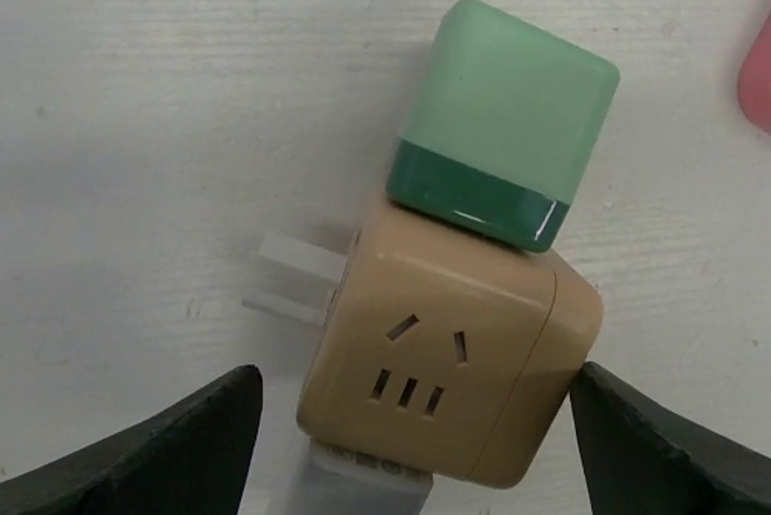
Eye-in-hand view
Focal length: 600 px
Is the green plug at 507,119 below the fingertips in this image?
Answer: no
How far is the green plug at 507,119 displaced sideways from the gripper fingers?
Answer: right by 0.8 inches
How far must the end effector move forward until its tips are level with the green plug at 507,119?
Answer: 1.2 inches
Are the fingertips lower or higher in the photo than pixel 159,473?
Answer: higher
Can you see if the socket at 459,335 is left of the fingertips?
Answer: no
